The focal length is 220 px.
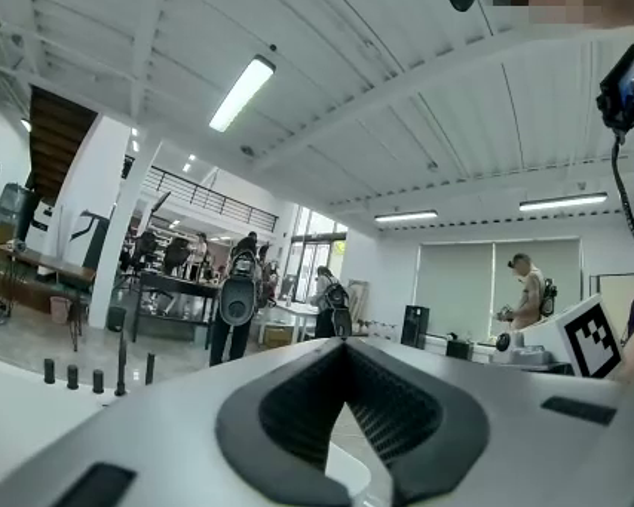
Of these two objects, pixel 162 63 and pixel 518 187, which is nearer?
pixel 162 63

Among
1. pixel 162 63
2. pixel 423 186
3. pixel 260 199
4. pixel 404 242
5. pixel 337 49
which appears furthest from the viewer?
pixel 260 199

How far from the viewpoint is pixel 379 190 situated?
361.6 centimetres

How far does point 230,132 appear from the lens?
9.152ft

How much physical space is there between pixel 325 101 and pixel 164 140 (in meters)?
2.44

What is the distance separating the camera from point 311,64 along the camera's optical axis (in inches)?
59.48

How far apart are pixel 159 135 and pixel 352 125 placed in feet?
8.85

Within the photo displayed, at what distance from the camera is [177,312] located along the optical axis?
9.396 ft

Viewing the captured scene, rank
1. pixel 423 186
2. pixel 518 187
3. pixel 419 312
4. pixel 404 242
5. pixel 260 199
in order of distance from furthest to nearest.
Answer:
pixel 260 199
pixel 404 242
pixel 419 312
pixel 423 186
pixel 518 187

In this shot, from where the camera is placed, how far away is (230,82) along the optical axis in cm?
186.6

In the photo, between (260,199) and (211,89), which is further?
(260,199)

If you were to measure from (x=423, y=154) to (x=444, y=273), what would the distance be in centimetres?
319.9

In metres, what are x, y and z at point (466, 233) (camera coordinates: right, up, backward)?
(3.240, 0.387, -4.201)

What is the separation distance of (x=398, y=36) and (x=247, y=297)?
2.52 meters

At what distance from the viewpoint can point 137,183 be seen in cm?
254.8

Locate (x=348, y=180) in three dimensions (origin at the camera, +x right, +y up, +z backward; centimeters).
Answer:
(50.3, 121.2, -352.2)

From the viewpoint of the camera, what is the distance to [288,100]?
6.571 feet

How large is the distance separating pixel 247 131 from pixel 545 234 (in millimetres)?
5490

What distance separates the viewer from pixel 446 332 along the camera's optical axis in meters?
4.30

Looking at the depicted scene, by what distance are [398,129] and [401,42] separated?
39.43 inches

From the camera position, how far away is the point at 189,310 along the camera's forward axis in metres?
2.98

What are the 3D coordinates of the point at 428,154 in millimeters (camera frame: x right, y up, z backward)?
(1339, 1191, -2337)

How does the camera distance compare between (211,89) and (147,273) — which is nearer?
(211,89)
